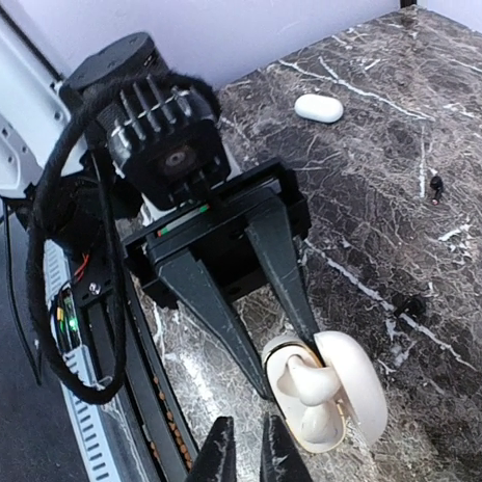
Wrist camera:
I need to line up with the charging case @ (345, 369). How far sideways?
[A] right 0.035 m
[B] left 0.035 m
[A] right 0.035 m
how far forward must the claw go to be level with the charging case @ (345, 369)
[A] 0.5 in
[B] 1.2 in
[B] 1.2 in
